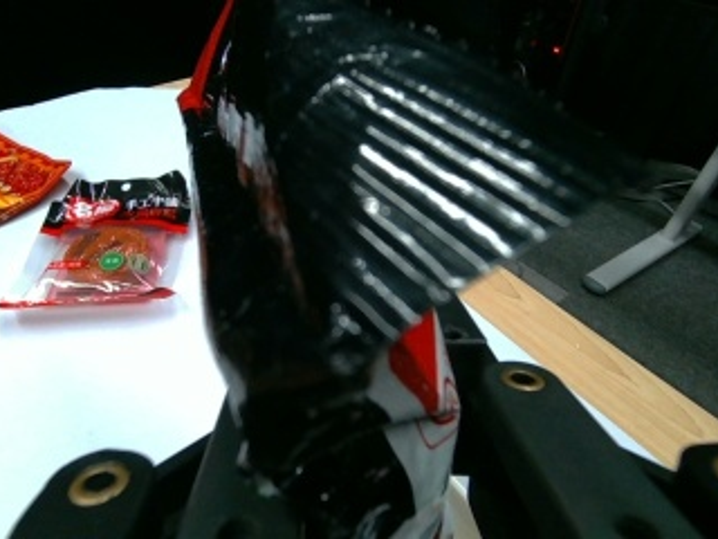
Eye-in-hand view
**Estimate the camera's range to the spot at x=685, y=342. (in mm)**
Approximately 1257mm.

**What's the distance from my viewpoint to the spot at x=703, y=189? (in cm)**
Approximately 138.4cm.

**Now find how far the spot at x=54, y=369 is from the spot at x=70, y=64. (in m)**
Approximately 0.925m.

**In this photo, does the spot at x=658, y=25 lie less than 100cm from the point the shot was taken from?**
No.

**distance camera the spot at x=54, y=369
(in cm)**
Approximately 29.5cm.

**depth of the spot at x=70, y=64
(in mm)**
Approximately 965mm.

